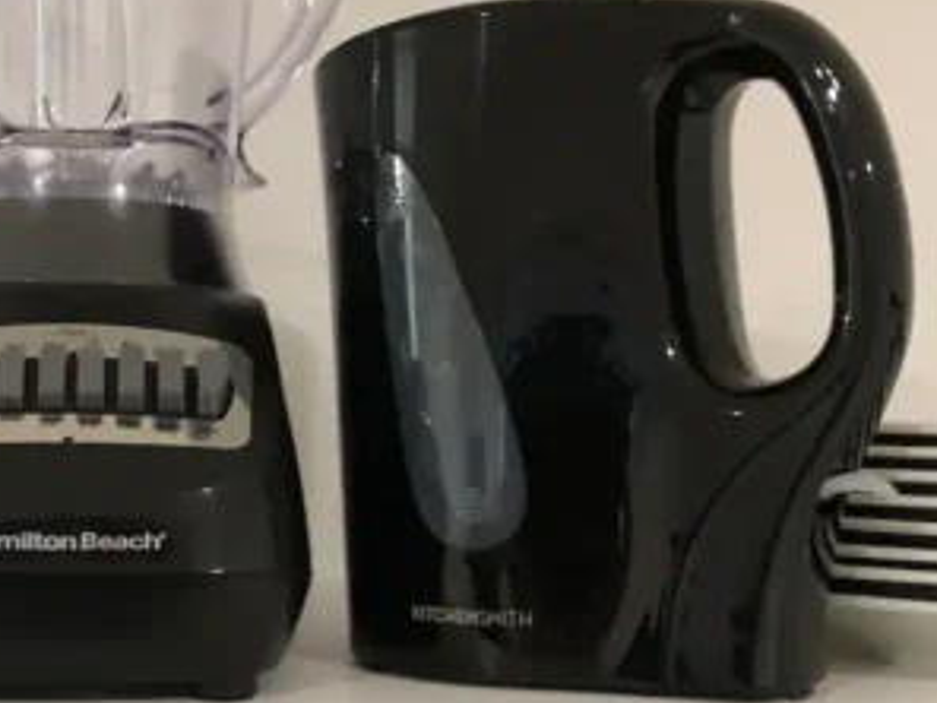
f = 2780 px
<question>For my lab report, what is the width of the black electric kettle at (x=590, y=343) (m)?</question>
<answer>Approx. 0.196 m.</answer>
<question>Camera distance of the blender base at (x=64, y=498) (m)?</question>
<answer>Approx. 0.895 m.</answer>
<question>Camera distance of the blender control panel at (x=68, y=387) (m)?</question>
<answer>Approx. 0.910 m.</answer>
